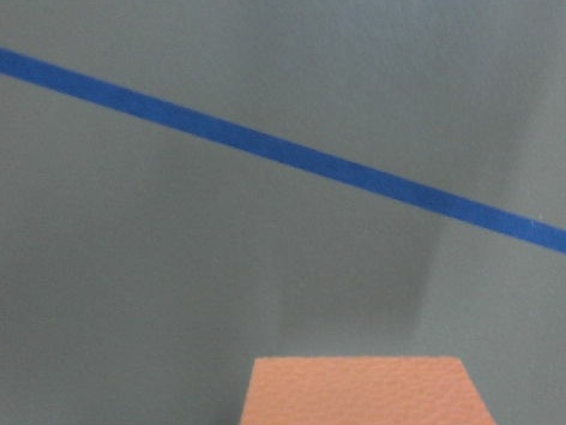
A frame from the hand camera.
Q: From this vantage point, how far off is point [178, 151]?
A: 9.6in
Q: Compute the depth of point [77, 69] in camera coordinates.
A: 9.4in
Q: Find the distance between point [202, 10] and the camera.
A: 9.3in
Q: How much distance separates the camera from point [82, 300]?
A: 9.7in
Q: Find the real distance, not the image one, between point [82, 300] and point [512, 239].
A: 7.6in
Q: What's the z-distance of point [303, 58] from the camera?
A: 9.4in
